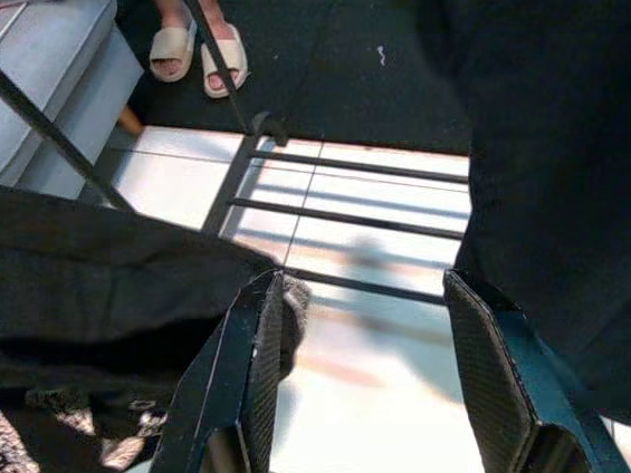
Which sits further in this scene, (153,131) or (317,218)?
(153,131)

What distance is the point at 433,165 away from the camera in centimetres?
87.1

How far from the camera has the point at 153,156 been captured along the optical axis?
100.6 cm

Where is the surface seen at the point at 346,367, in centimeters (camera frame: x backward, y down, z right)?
(-70.7, 20.4, 4.9)

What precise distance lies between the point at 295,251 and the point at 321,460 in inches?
13.93

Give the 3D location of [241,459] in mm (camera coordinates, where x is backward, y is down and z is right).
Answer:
(-71, 35, -12)

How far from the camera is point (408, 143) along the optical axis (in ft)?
2.95

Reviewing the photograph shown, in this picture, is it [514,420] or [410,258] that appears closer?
[514,420]

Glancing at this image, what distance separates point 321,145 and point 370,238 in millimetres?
250

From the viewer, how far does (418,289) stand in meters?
0.76

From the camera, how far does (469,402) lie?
9.4 cm

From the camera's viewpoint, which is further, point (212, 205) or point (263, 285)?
point (212, 205)

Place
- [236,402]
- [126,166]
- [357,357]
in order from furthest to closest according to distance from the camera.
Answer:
[126,166] > [357,357] > [236,402]

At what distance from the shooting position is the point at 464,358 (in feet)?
0.32

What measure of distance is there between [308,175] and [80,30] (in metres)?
0.47

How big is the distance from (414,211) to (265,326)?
0.77m

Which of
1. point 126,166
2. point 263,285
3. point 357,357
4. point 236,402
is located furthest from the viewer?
point 126,166

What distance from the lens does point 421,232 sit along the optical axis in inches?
26.76

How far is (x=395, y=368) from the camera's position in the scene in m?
0.69

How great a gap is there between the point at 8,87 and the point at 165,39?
0.78 meters

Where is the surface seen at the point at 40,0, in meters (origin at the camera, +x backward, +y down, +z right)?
(-0.757, -0.401, -0.466)

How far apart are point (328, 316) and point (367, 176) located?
0.967 feet

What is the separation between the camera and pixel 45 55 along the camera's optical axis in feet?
2.29
